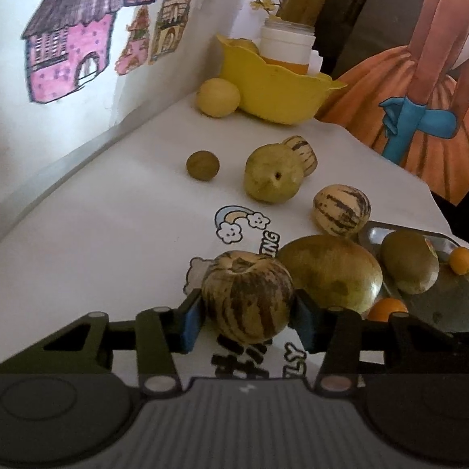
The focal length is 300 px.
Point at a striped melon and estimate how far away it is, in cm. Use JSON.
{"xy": [340, 207], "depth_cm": 24.7}
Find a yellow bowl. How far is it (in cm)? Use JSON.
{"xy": [275, 94], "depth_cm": 38.8}
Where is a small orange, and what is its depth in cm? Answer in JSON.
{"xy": [461, 260], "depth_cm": 29.4}
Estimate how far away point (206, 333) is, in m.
0.158
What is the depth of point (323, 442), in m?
0.041
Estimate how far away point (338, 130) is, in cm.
55.8
